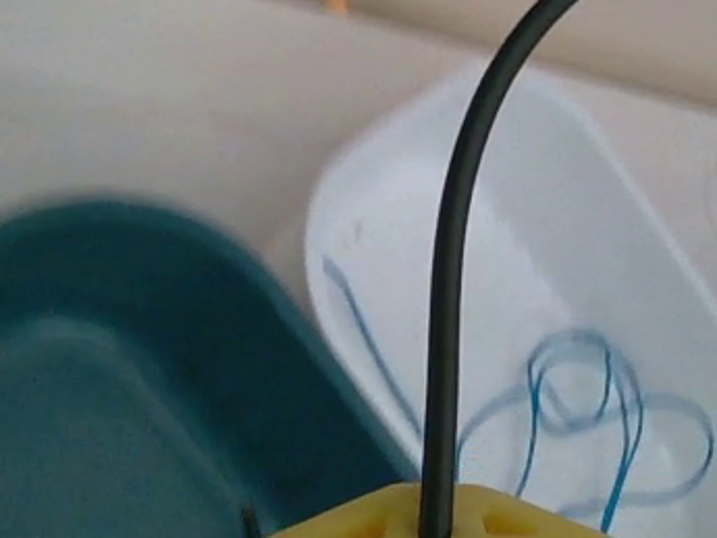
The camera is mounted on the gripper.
Input: Camera distance of the surface at (x=566, y=52)?
1) 44.1 centimeters
2) 81.0 centimeters
Output: 1
Input: The surface at (x=510, y=200) nearer to the lens than the surface at (x=19, y=385)?
1) Yes
2) No
Output: 2
Input: If you stretched a string from the surface at (x=335, y=480) straight to the surface at (x=510, y=200), how long would it be?
1) 16.3 centimeters
2) 8.7 centimeters
Output: 1
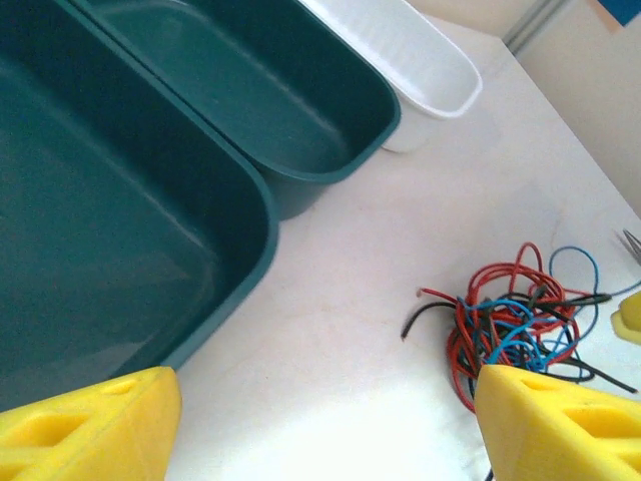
Input: Camera distance of the surface at (x=221, y=159)?
1) 11.9 centimeters
2) 20.0 centimeters
Output: 2
Input: The surface at (x=410, y=233) nearer to the lens than the surface at (x=281, y=398)?
1) Yes
2) No
Output: 2
Input: If you stretched a string from the surface at (x=82, y=147) straight to the surface at (x=426, y=79), how long would it be?
1) 78.6 centimeters
2) 36.0 centimeters
Output: 2
